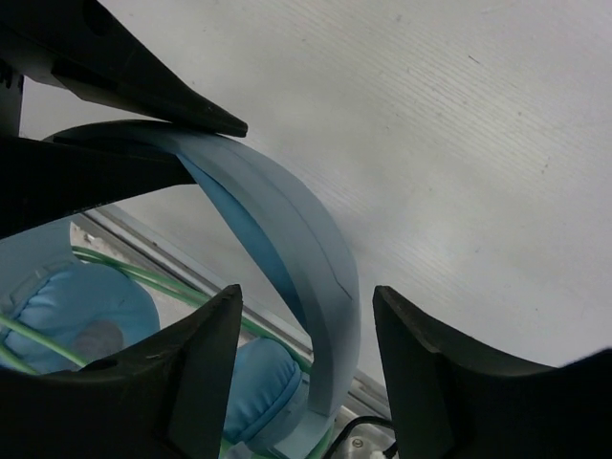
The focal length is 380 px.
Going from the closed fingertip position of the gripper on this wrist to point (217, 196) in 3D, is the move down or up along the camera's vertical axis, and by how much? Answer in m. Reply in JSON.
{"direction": "up", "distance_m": 0.035}

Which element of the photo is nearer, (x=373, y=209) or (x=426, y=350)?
(x=426, y=350)

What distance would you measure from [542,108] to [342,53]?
0.152m

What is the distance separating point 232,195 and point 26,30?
2.47 inches

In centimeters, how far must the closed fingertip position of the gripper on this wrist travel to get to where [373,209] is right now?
17.9

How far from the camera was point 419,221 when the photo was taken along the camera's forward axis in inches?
12.17

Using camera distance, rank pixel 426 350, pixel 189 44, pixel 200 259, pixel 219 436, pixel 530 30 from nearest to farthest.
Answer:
pixel 426 350
pixel 219 436
pixel 530 30
pixel 189 44
pixel 200 259

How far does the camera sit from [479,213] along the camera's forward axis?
29.8cm

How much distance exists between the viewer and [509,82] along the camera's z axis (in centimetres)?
26.9

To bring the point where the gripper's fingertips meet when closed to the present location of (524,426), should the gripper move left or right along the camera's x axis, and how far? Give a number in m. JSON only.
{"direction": "right", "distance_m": 0.032}

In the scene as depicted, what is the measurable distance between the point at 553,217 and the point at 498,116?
3.52 inches

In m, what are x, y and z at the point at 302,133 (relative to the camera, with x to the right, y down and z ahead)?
(-0.007, -0.081, 0.309)

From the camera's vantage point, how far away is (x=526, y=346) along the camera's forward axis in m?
0.319

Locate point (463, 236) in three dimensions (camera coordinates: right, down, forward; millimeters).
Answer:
(124, 4, 305)

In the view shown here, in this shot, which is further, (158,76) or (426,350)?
(158,76)

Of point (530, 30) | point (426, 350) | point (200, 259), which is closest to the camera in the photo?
point (426, 350)

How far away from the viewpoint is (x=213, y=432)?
4.10 inches

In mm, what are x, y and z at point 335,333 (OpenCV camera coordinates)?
(9, 36, 132)

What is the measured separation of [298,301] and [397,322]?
0.034 metres

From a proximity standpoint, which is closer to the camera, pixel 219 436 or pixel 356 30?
pixel 219 436

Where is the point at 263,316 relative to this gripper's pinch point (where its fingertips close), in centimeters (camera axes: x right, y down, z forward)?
(-4.4, 5.8, 21.5)

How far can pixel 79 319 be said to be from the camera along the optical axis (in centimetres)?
18.2

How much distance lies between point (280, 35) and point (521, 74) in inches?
7.11

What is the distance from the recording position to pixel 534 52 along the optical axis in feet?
0.854

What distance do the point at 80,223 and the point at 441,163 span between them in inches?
13.66

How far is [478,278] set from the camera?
312 mm

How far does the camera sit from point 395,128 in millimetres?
293
